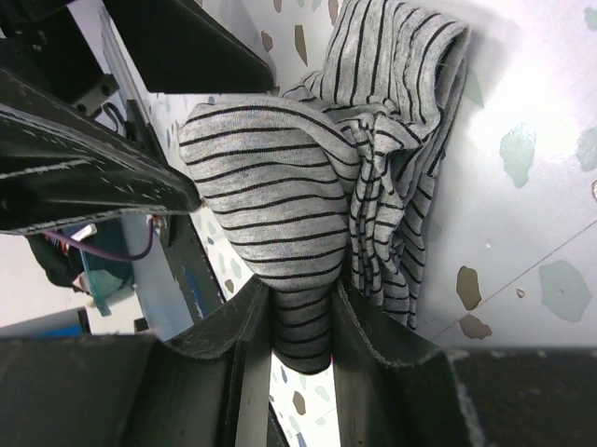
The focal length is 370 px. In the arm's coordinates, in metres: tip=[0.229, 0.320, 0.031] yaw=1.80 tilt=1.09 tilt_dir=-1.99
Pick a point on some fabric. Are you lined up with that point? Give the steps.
Fabric: at (313, 177)
Going straight down, the gripper lands at: (345, 261)
Offset right in the image ≈ 0.026 m (measured in the arm's xy plane; from this camera angle, the point appears left of the landing spot)
Offset up in the image ≈ 0.043 m
Image right, in the arm's axes = (cos(yaw), sin(yaw)) = (cos(1.80), sin(1.80)) = (-0.227, 0.974)
Image up, in the arm's axes = (-sin(yaw), cos(yaw)) = (-0.974, -0.227)
Move = offset right × image right + offset up × image up = 0.026 × (-0.227, 0.974) + 0.043 × (-0.974, -0.227) = (-0.048, 0.016) m
Target = tip + move = (0.229, 0.320) + (-0.048, 0.016) = (0.181, 0.336) m
Length of the move = √((-0.048)² + 0.016²) = 0.051 m
Lined up (within 0.02 m)? 0.051 ≥ 0.02, so no
